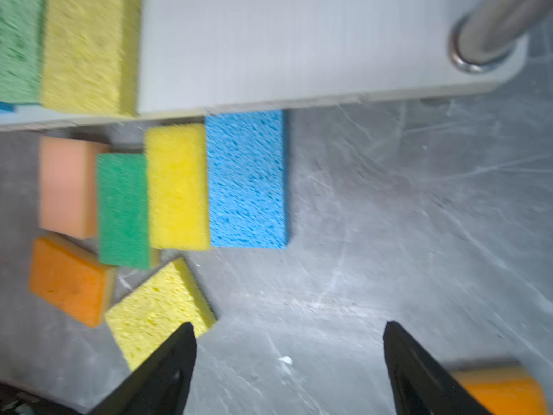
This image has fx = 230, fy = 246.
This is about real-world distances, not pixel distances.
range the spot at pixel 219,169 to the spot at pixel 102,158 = 14.3 centimetres.
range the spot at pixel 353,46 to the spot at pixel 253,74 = 6.5 centimetres.
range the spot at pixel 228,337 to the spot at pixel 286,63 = 24.7 centimetres.
